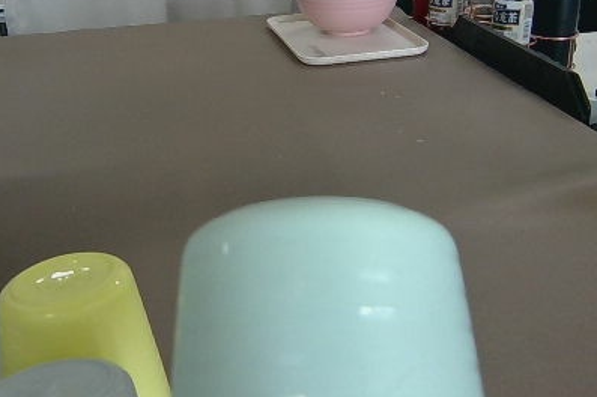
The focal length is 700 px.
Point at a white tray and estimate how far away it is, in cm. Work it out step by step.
Pixel: (391, 41)
Opposite edges: (281, 37), (428, 45)
Size in the image = √((428 - 281)² + (45 - 37)²) = 147 px
Physical size ≈ 25.8 cm
Distance from the camera = focal length × physical size / size in the image = 700 × 25.8 / 147 = 122.9 cm
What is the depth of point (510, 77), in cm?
99.4
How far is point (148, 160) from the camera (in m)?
0.79
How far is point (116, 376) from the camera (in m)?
0.25
